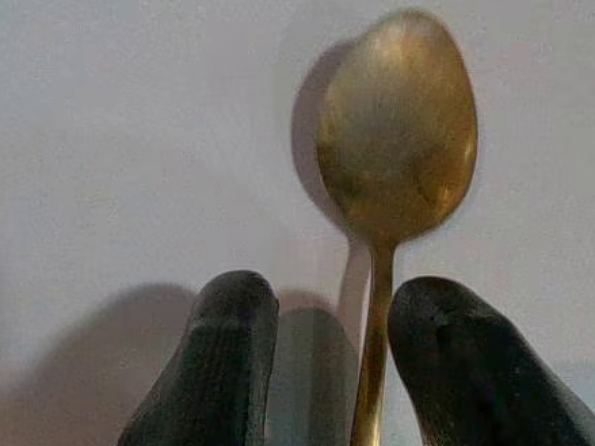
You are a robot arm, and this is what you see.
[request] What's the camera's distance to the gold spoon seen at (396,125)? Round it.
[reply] 13 cm
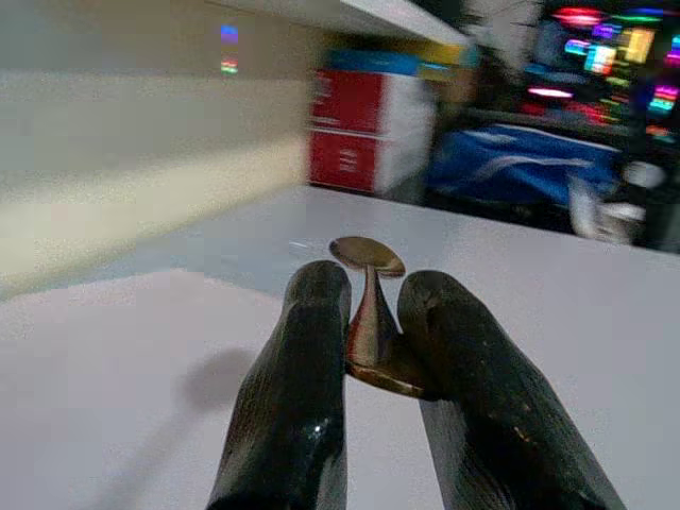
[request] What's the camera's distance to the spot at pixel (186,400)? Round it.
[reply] 27 cm
